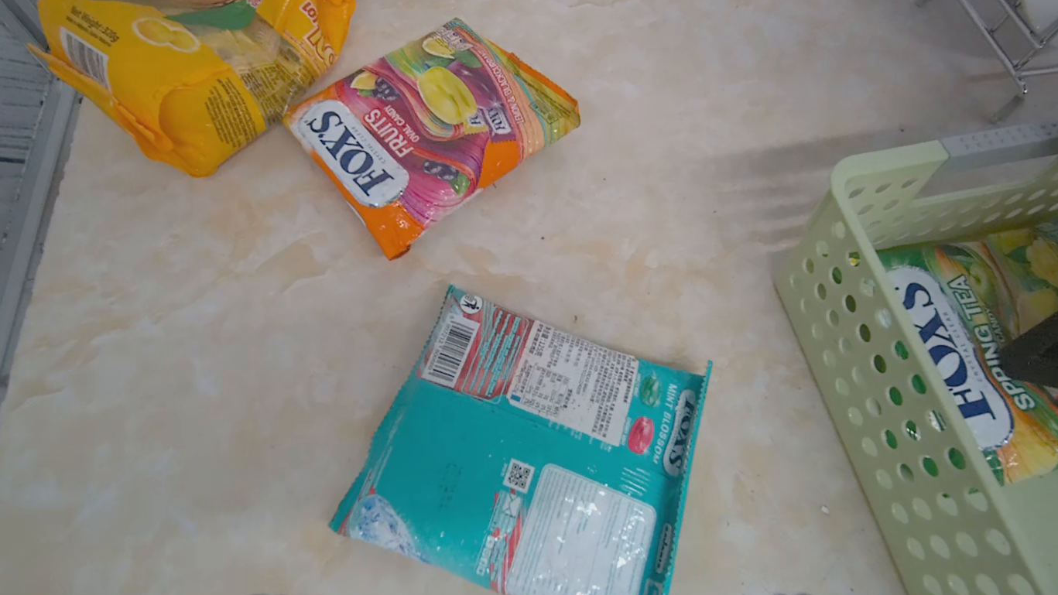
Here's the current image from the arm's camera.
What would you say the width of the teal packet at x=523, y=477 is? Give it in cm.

Something like 15.0cm.

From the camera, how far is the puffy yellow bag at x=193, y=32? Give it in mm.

317mm from the camera.

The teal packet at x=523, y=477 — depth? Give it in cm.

That's 25.2cm.

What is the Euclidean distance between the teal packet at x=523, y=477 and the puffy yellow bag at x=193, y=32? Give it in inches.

Best guess: 12.4in.

